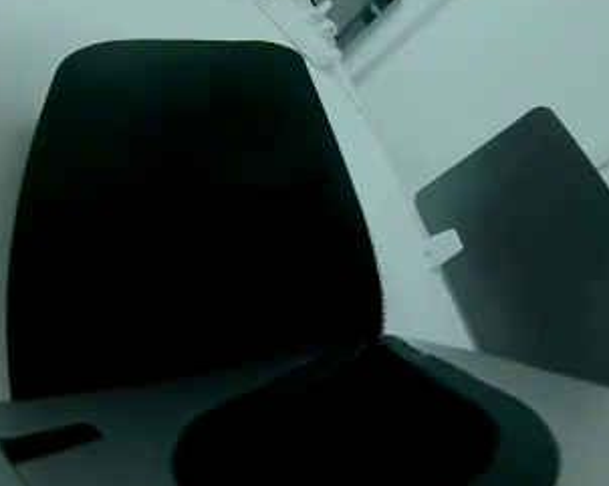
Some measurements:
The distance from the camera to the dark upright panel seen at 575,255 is 26.1 centimetres.
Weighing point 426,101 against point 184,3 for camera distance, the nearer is point 184,3.
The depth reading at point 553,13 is 31.6 centimetres.
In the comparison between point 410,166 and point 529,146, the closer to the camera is point 529,146.
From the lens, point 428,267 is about 40.8 centimetres away.
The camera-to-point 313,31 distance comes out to 48.6 centimetres.
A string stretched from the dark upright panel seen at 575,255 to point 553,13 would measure 43.6 centimetres.
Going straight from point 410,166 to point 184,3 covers 48.0 centimetres.
